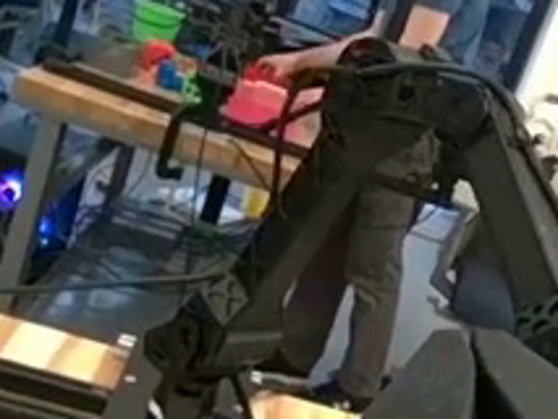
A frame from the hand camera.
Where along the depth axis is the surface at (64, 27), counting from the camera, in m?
4.38 m.

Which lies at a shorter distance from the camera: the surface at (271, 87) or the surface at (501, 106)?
The surface at (501, 106).

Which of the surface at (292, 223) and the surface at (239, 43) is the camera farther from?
The surface at (239, 43).

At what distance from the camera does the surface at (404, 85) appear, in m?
0.58 m.

